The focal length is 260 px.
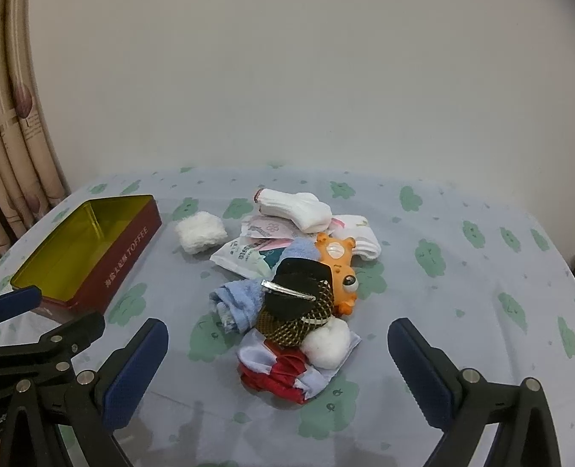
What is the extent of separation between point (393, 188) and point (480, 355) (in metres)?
0.329

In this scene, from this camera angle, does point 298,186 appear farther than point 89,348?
Yes

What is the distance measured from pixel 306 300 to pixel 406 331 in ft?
0.359

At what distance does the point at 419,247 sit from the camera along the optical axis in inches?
12.86

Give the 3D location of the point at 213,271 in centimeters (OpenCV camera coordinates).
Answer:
(-8.8, 4.5, 30.4)

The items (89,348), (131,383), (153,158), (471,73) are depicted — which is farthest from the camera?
(153,158)

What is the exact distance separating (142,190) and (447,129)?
24.75 inches

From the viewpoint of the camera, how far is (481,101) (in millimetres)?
339

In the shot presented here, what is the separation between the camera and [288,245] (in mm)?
280

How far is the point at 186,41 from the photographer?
38.5cm

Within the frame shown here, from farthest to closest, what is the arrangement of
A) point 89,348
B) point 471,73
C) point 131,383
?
1. point 471,73
2. point 89,348
3. point 131,383

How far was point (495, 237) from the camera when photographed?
33.8 cm

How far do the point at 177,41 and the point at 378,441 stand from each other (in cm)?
66.1

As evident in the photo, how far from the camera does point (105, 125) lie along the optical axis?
0.531 m

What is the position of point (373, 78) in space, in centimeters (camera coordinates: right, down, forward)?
(15.0, -27.0, 38.1)

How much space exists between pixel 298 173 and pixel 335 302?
31.6cm

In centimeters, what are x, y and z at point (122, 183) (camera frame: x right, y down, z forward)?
(-40.4, -12.8, 54.5)

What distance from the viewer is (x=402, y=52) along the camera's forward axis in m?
0.337

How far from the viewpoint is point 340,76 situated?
392 millimetres

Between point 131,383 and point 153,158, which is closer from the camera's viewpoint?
point 131,383

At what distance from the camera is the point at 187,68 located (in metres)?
0.422

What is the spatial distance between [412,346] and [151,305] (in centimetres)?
27.2

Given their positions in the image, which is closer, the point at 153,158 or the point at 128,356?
the point at 128,356
